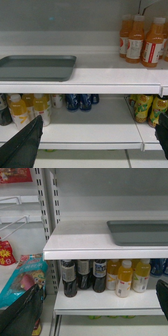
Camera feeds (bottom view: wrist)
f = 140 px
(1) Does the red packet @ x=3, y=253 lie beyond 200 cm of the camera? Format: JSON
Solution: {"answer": false}
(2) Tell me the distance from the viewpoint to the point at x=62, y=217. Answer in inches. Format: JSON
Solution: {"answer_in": 30.0}
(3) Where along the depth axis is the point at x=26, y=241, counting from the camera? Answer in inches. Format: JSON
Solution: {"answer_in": 32.5}
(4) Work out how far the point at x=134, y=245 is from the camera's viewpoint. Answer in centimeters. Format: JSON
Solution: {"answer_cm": 47.7}
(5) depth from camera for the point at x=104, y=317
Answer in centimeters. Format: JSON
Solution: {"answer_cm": 83.6}
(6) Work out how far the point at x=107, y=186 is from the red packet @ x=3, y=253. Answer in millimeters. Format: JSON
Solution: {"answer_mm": 665}
